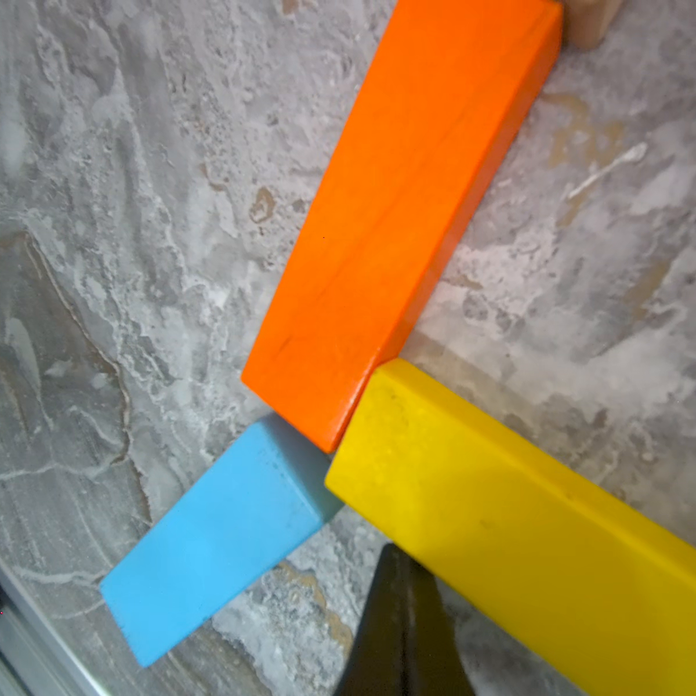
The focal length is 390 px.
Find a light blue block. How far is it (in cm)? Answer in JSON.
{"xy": [259, 503], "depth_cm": 9.3}
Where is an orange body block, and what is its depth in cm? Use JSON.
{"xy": [464, 59], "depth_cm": 6.7}
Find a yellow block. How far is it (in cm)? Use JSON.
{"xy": [645, 622], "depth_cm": 6.5}
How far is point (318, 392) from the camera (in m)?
0.084
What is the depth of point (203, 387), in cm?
11.5
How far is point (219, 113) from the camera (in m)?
0.103
